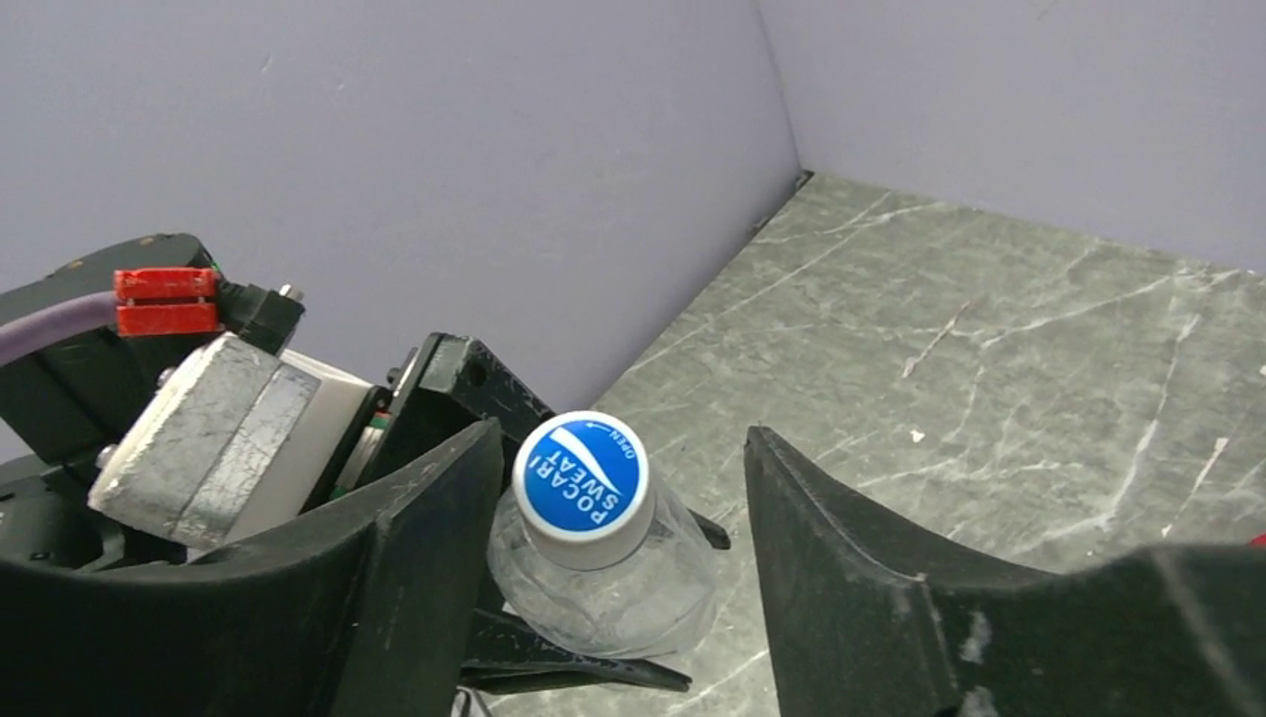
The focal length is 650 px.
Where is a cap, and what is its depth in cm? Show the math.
Position in the image: (582, 478)
Opposite edges: (560, 415), (610, 564)
Apparent size = sqrt((610 - 560)**2 + (564 - 415)**2) = 157 px
Real size ~ 3.4 cm
Distance from the camera = focal length * real size / apparent size = 650 * 3.4 / 157 = 14.1 cm
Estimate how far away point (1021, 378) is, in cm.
56.0
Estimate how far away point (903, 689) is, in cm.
5.8
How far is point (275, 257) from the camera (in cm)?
52.8
